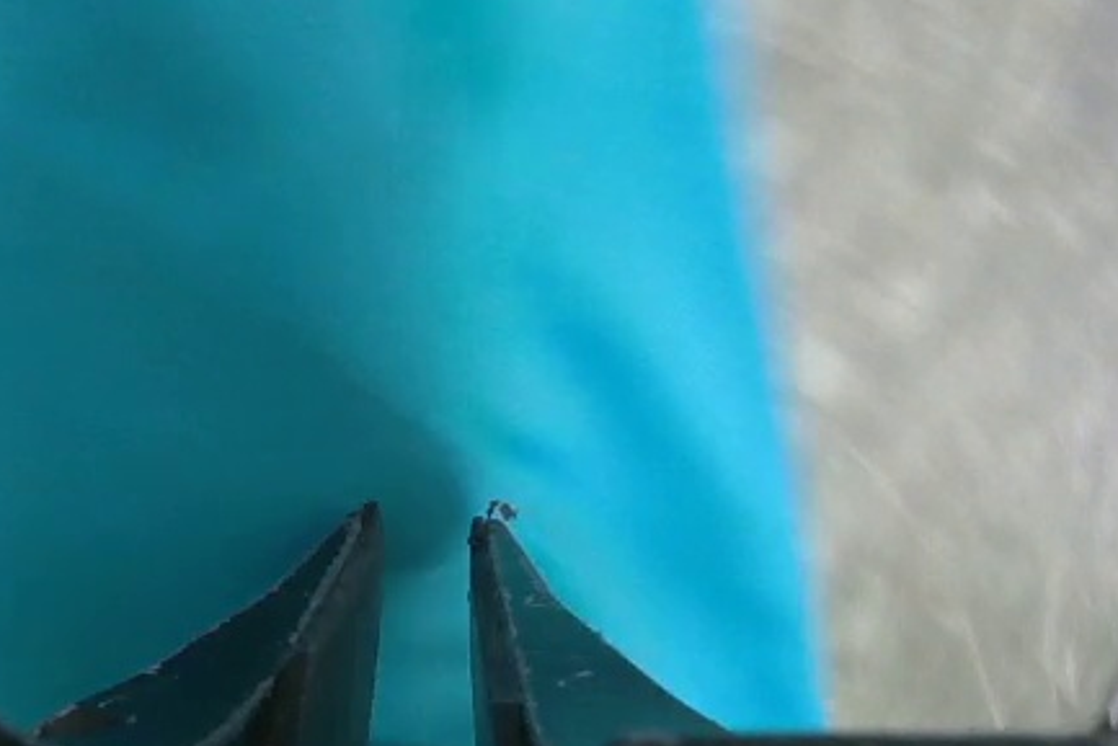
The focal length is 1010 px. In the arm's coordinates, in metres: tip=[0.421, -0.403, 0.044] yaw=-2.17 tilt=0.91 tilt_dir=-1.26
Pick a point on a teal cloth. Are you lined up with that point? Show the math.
Teal cloth: at (161, 176)
Spot straight below the gripper: (359, 508)
Gap right in the image ≈ -0.031 m
Gap up in the image ≈ 0.050 m
Image right, in the arm's axes = (cos(yaw), sin(yaw)) = (cos(-2.17), sin(-2.17)) = (-0.564, -0.826)
Image up, in the arm's axes = (-sin(yaw), cos(yaw)) = (0.826, -0.564)
Move = gap right × image right + gap up × image up = -0.031 × (-0.564, -0.826) + 0.050 × (0.826, -0.564) = (0.059, -0.003) m
Goal = tip + move = (0.421, -0.403) + (0.059, -0.003) = (0.480, -0.406) m
Distance to move = √(0.059² + (-0.003)²) = 0.059 m
Lined up (within 0.02 m)? 0.059 ≥ 0.02, so no
